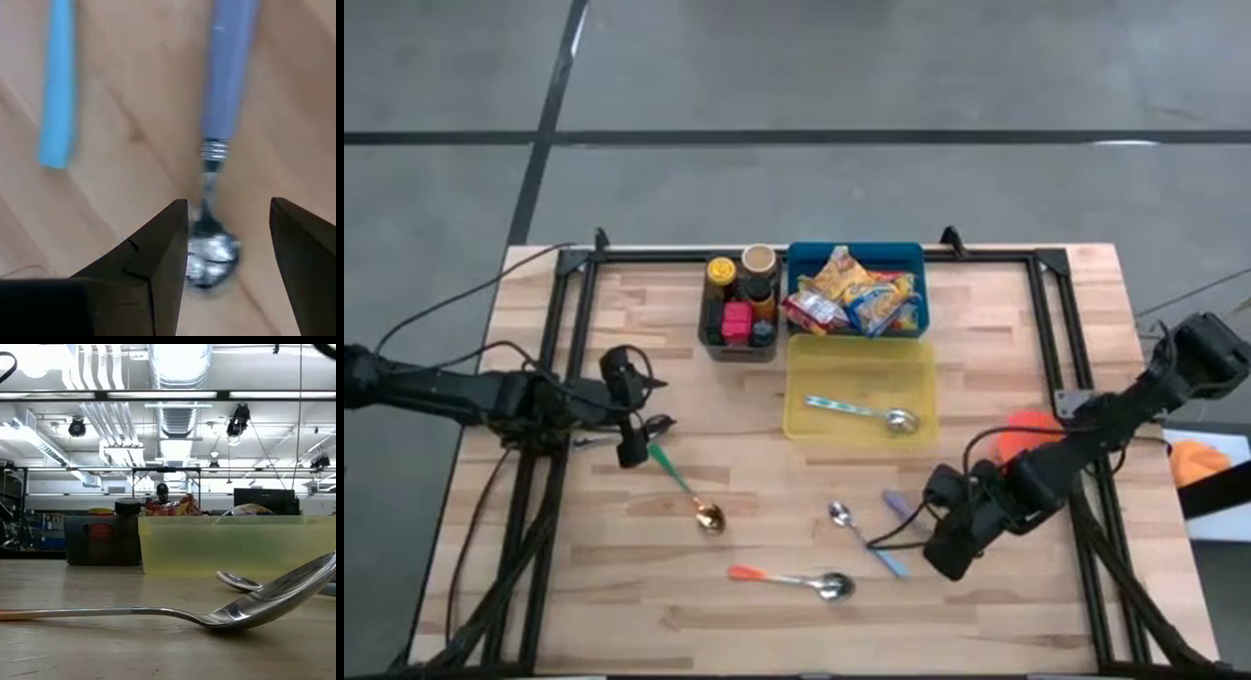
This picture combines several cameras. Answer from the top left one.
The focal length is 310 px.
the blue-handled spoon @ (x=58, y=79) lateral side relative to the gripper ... left
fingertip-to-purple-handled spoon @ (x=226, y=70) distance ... 5.6cm
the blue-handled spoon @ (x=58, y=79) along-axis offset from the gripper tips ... 4.9cm
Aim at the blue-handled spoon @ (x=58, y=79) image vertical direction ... up
